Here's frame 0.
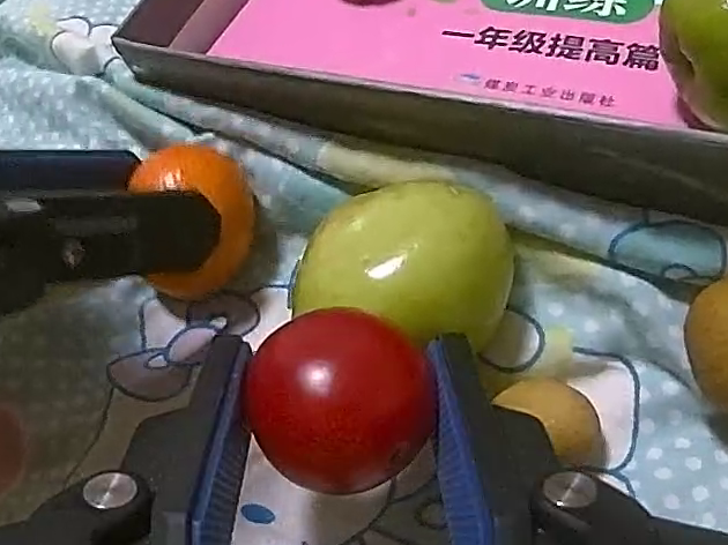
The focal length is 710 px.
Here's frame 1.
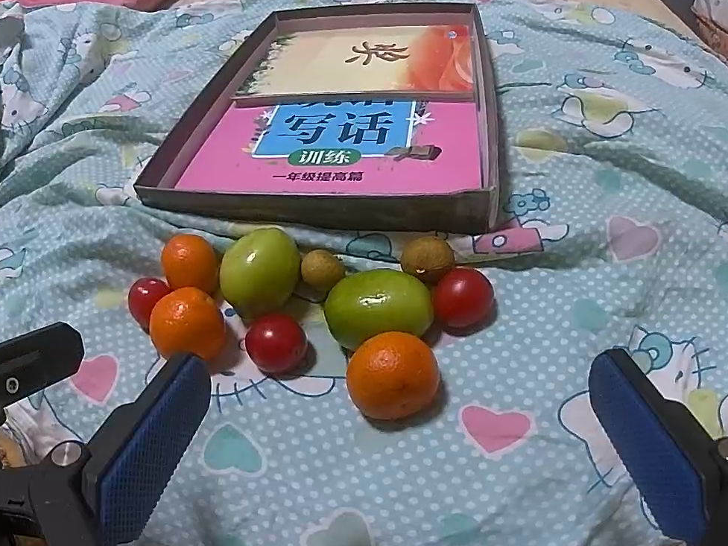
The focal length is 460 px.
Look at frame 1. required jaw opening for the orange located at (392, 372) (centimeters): 4.0
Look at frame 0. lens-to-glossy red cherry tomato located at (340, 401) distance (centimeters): 9.9
